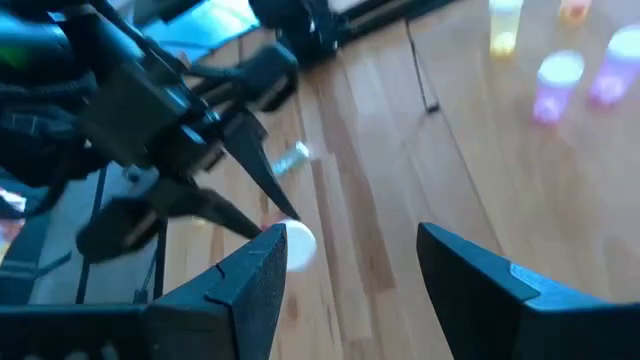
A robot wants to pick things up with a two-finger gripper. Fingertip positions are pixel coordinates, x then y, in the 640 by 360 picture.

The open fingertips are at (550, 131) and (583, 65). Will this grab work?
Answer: No

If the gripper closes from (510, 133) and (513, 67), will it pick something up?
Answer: No

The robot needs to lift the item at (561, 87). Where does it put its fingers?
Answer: [[519, 90], [588, 99]]

